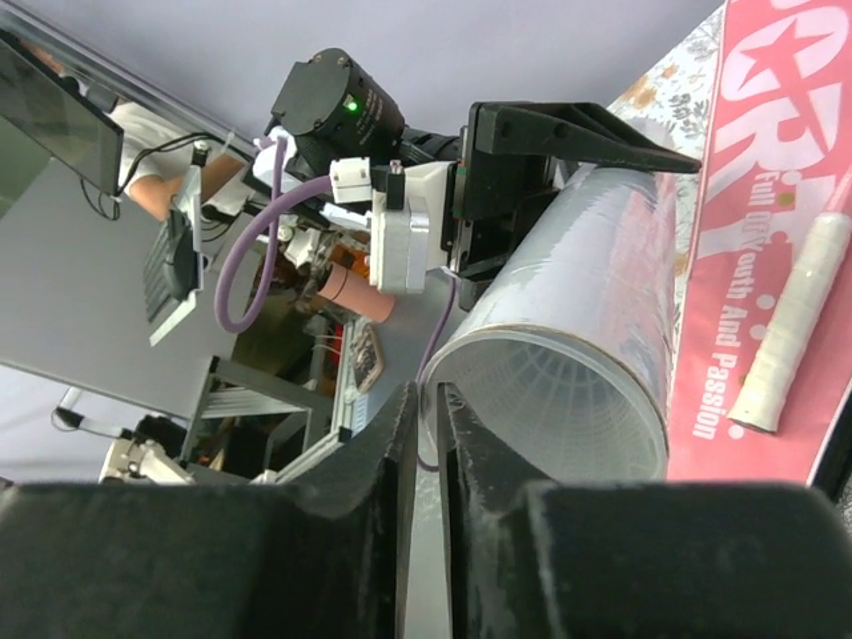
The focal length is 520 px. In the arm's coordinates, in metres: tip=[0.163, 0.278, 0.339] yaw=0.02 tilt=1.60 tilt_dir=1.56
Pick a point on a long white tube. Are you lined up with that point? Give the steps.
Long white tube: at (759, 405)
Going straight down, the gripper lands at: (426, 393)
Gap right in the image ≈ 0.010 m
Gap up in the image ≈ 0.111 m (as if seen from straight overhead; perspective puts the point's pixel below the landing spot)
Image right, in the arm's axes = (cos(yaw), sin(yaw)) = (cos(0.02), sin(0.02)) = (1.000, 0.020)
Image up, in the arm's axes = (-sin(yaw), cos(yaw)) = (-0.020, 1.000)
Move = gap right × image right + gap up × image up = 0.010 × (1.000, 0.020) + 0.111 × (-0.020, 1.000) = (0.008, 0.111) m
New position = tip + move = (0.163, 0.278) + (0.008, 0.111) = (0.171, 0.389) m
Length of the move = √(0.008² + 0.111²) = 0.111 m
Lined up (within 0.02 m)? 0.111 ≥ 0.02, so no
